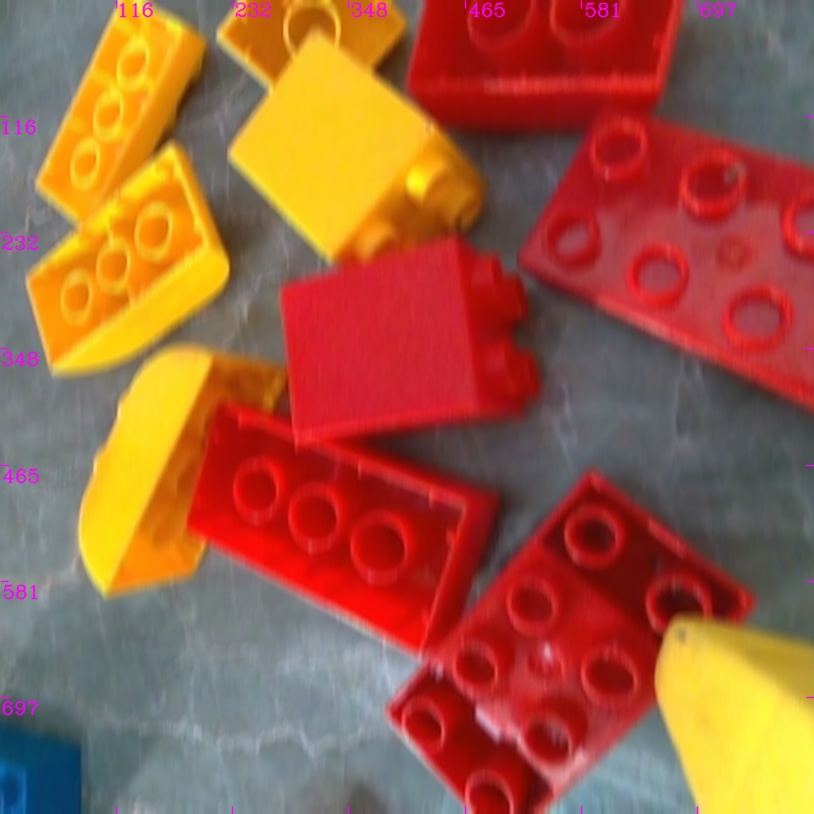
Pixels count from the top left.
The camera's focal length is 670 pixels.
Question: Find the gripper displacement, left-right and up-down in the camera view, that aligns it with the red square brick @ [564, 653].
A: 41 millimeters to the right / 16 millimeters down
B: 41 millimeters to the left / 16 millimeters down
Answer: A: 41 millimeters to the right / 16 millimeters down

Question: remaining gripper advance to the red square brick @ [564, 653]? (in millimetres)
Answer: 15 millimeters.

